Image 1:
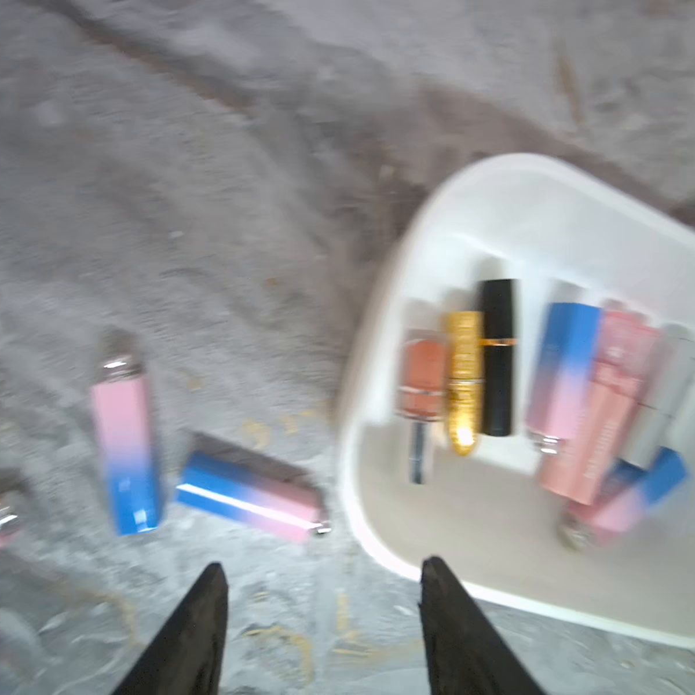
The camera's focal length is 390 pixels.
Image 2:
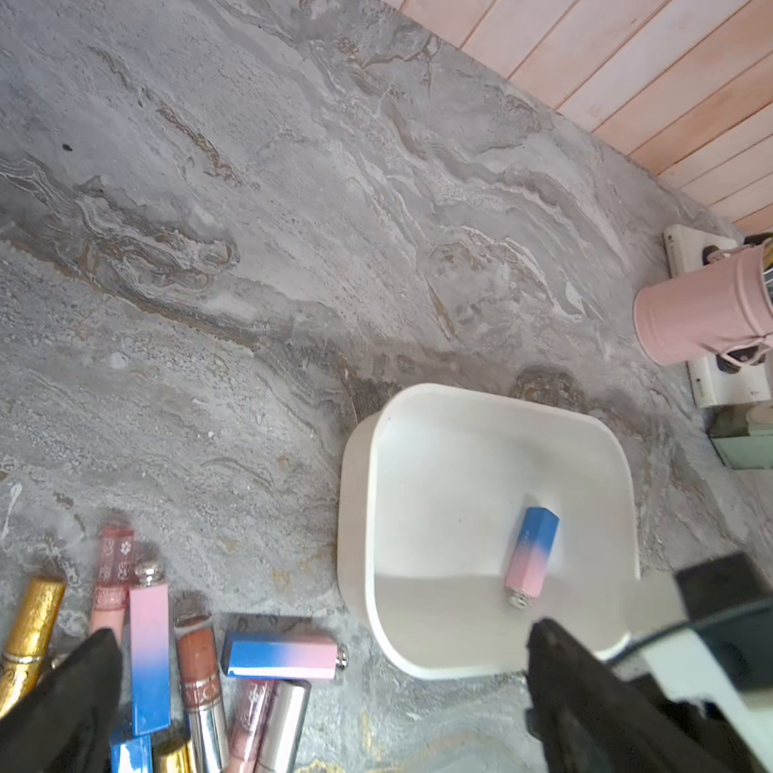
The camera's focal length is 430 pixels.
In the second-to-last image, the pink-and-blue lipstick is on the left.
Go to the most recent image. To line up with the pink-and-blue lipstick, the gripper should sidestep right.
